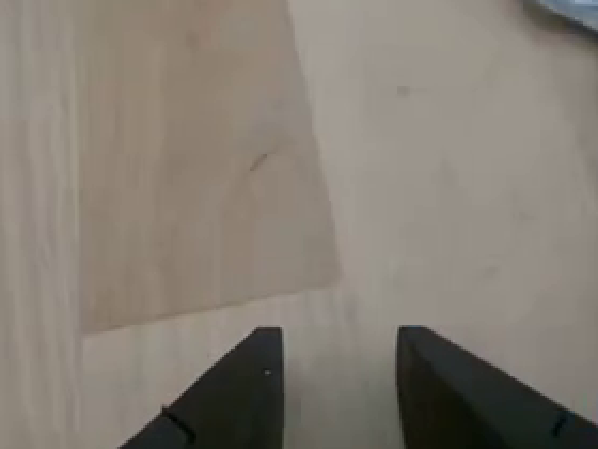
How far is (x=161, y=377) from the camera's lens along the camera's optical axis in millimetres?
114

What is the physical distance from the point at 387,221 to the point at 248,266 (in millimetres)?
26

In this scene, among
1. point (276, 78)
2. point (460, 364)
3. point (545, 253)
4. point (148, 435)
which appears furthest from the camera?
point (276, 78)

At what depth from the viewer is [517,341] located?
11.1cm

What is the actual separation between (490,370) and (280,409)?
27mm

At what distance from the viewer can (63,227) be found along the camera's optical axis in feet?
0.423

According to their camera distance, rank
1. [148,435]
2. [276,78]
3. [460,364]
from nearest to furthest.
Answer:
[148,435] → [460,364] → [276,78]

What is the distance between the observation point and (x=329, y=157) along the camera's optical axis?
0.131 meters

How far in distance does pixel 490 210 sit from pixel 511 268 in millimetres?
11

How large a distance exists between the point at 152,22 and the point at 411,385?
0.099 m

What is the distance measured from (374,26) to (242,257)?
0.189 ft

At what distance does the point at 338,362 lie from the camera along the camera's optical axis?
113 mm

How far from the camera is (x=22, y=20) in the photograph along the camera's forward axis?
0.157 meters

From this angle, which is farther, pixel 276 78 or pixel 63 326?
pixel 276 78

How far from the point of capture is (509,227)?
12.0cm

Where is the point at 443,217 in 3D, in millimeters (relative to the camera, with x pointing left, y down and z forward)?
(-25, -1, 123)

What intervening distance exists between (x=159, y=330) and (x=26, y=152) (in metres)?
0.049

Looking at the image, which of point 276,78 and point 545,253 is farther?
point 276,78

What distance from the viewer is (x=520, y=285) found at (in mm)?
115

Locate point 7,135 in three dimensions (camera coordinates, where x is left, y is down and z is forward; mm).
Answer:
(61, -18, 141)

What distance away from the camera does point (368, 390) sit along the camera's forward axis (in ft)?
0.362

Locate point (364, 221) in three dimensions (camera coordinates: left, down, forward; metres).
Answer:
(-0.011, -0.001, 0.124)

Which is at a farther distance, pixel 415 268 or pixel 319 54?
pixel 319 54
